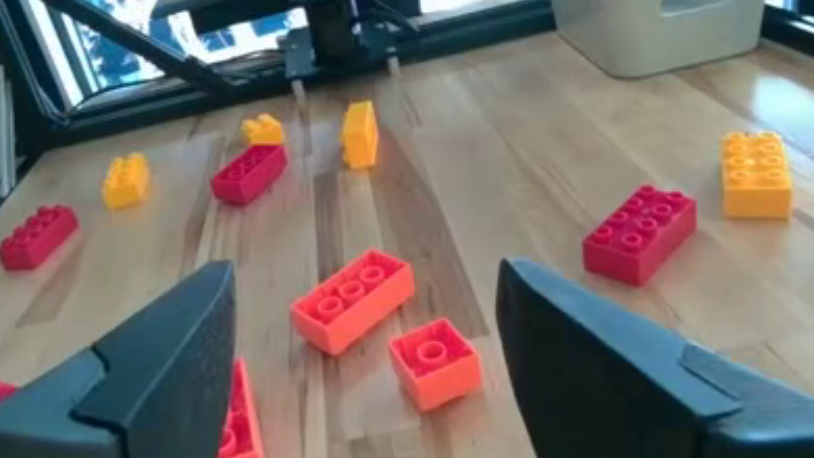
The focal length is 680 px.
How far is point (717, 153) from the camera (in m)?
0.438
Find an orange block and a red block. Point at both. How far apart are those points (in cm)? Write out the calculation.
Orange block: at (354, 298), depth ≈ 36.0 cm
Red block: at (646, 230), depth ≈ 35.7 cm
Difference in the image plane ≈ 15.9 cm
Depth difference = 36.0 − 35.7 = 0.3 cm
Distance = √(difference in the image plane² + depth difference²) = √(15.9² + 0.3²) = 15.9 cm
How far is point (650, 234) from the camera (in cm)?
35.2
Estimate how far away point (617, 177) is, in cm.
43.8
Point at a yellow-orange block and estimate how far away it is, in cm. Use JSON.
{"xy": [758, 182], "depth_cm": 37.1}
